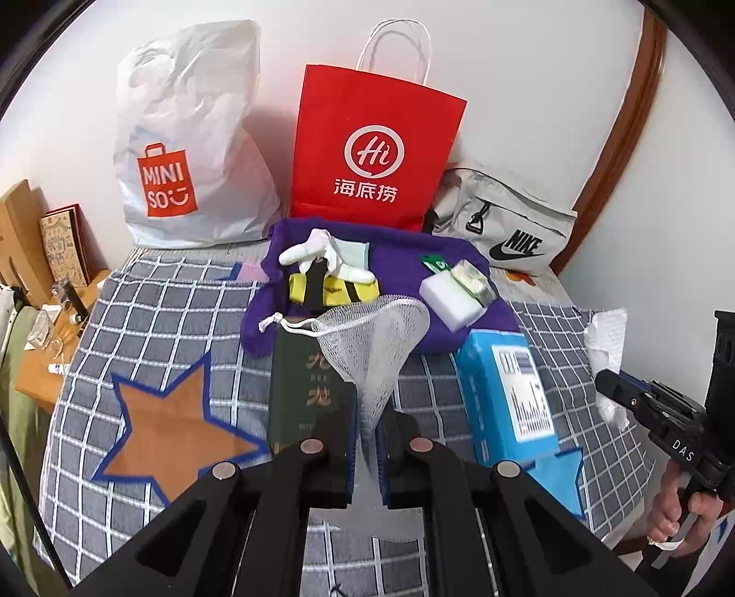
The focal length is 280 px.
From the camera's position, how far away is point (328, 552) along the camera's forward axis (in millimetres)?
180

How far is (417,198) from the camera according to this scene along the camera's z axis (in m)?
0.417

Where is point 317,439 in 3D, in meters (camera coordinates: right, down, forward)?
(-0.014, 0.036, 0.079)

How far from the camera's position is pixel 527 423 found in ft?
0.792

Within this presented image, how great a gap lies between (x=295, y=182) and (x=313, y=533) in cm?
44.2

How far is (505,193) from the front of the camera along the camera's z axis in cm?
42.1

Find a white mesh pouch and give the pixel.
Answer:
(375, 342)

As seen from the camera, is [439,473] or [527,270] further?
[527,270]

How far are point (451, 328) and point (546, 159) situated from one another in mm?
503

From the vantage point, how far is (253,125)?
0.374 metres

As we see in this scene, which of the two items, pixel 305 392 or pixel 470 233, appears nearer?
pixel 305 392

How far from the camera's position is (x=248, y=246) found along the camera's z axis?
0.396 metres

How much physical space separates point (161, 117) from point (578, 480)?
680mm

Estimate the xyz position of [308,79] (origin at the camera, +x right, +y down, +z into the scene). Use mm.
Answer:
(-69, -307, 259)

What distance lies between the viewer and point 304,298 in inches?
12.10

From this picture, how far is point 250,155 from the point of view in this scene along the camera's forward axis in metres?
0.302

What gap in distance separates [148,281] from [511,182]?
609mm

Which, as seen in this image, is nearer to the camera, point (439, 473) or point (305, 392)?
point (439, 473)
